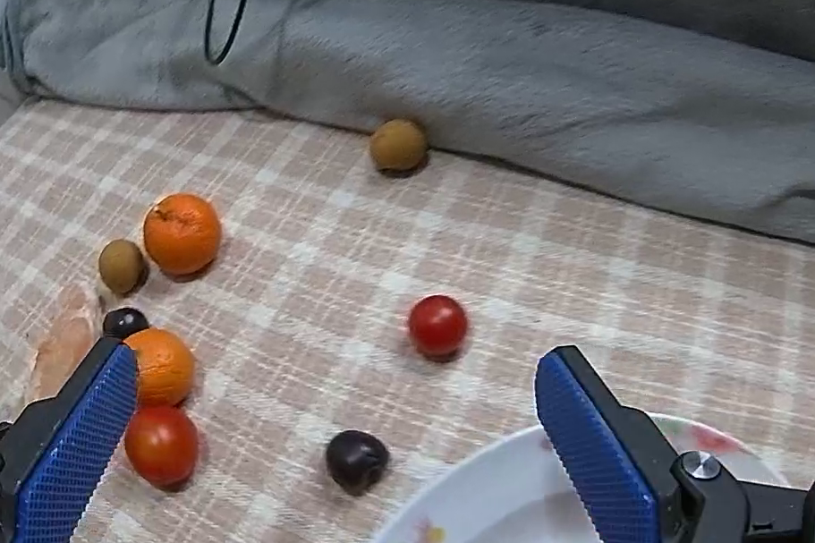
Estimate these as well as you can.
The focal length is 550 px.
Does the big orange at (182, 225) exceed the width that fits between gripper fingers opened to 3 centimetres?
yes

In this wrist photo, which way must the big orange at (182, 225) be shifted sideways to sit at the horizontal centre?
right

